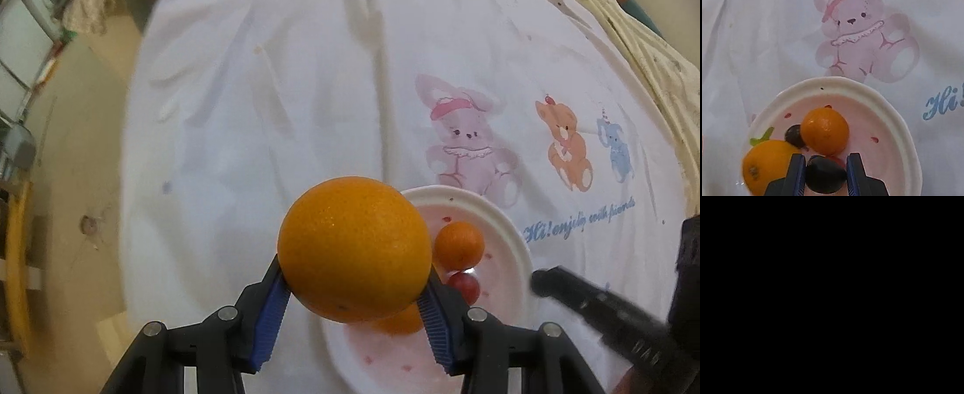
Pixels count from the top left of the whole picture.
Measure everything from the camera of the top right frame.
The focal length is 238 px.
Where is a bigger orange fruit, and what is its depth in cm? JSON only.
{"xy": [768, 166], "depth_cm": 19.6}
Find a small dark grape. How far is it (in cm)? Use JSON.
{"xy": [824, 174], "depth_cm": 12.5}
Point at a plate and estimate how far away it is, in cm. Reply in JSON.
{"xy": [906, 152], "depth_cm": 16.3}
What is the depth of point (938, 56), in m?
0.173
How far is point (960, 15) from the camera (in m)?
0.166
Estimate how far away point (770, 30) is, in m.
0.299
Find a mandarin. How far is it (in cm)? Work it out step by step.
Location: (824, 131)
Edges: (803, 118), (847, 144)
Size in pixels = √((847 - 803)² + (144 - 118)²) = 51 px
True size ≈ 4.3 cm
Depth = focal length · true size / size in pixels = 238 · 4.3 / 51 = 20.1 cm
